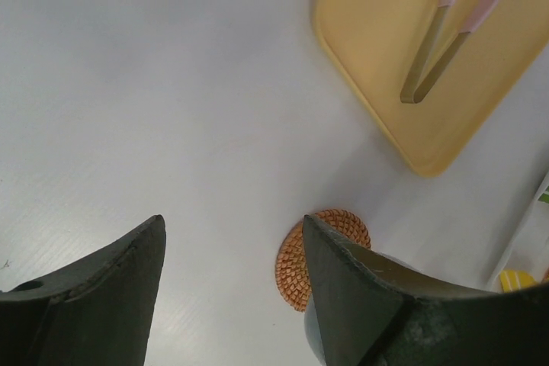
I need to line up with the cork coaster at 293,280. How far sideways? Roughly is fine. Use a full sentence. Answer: I need to move sideways to line up with the cork coaster at 293,280, and the move is 5 centimetres to the right.
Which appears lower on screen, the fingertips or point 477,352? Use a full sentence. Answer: Point 477,352 is lower in the picture.
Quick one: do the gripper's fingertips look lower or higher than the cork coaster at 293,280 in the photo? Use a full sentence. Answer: The gripper's fingertips are higher in the photo.
